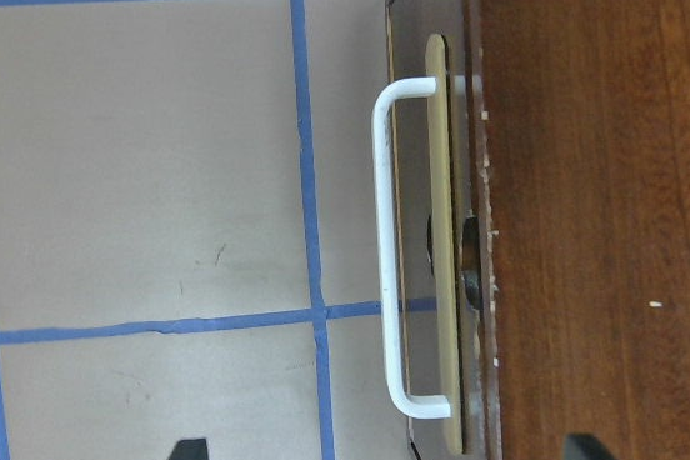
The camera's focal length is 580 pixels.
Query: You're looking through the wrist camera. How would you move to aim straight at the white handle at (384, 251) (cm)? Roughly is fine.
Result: 1 to the right; 4 up
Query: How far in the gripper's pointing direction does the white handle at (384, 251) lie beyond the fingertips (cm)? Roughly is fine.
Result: 14
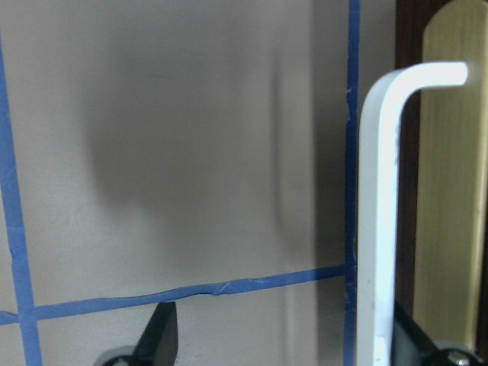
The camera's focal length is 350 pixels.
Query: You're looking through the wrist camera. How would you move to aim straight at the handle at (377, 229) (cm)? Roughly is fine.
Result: 4 to the right; 4 up
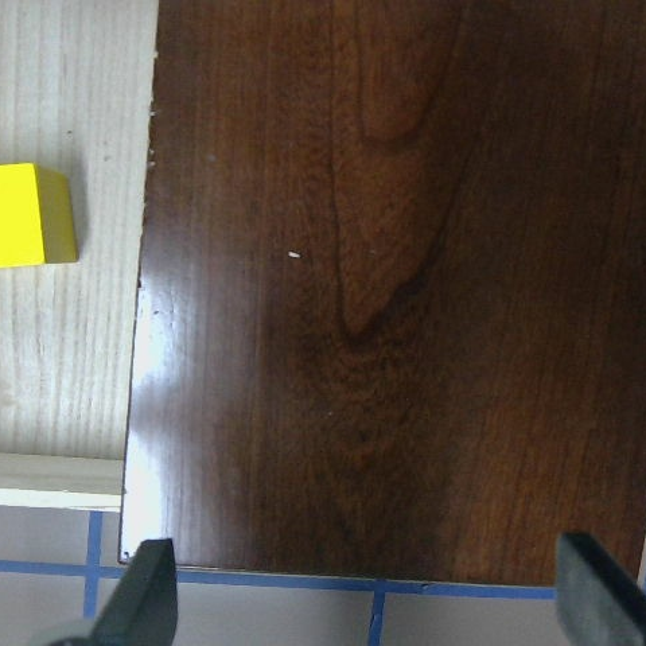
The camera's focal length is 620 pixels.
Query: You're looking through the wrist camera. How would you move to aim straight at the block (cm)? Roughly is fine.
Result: 16 to the left; 9 up
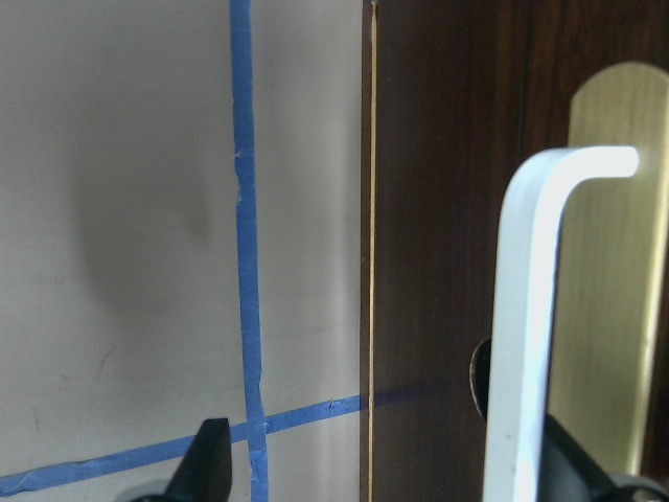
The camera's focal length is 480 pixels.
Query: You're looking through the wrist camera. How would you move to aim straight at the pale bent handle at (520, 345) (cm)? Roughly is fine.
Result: 3 to the right; 4 up
